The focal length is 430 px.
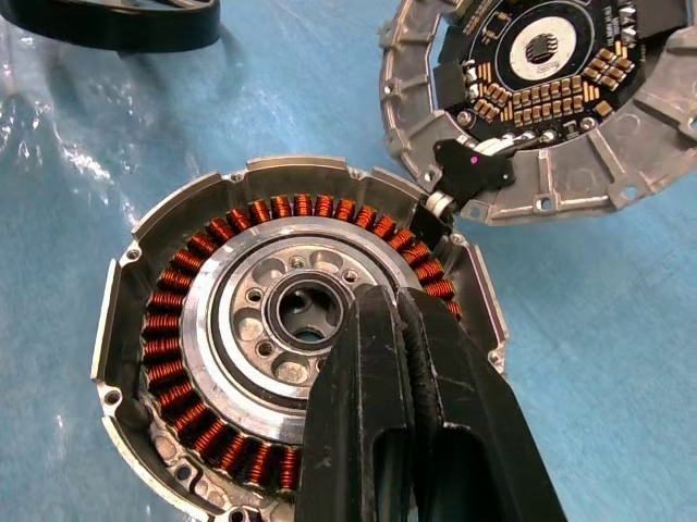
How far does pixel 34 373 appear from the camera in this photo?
0.111 m

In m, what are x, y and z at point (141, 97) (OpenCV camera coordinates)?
(-0.080, -0.065, 0.167)

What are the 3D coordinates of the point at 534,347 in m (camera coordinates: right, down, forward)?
(0.059, 0.027, 0.134)

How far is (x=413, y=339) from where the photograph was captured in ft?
0.235

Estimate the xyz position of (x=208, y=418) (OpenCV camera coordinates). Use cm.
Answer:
(-3.0, 3.4, 9.3)

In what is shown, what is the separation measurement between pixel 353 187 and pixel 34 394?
10.0 cm

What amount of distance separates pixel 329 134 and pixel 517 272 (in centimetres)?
8.8

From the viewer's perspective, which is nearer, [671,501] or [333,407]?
[333,407]

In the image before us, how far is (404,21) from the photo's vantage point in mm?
126

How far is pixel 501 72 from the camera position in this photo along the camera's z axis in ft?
0.381

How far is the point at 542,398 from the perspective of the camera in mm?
126

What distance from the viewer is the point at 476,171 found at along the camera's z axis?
0.113 m

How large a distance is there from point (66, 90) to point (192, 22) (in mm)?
55

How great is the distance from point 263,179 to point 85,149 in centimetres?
7.6

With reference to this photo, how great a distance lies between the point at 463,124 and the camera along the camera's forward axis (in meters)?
0.121

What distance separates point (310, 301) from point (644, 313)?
0.116m

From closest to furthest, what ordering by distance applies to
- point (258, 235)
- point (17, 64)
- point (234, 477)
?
point (234, 477)
point (258, 235)
point (17, 64)

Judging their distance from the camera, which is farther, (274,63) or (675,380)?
(274,63)

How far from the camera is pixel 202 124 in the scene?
16.4 cm

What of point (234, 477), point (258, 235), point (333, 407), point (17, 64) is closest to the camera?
point (333, 407)

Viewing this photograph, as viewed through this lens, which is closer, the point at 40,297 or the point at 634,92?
the point at 634,92

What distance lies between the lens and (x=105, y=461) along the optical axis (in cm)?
10.4

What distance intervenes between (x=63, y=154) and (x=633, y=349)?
0.203 metres
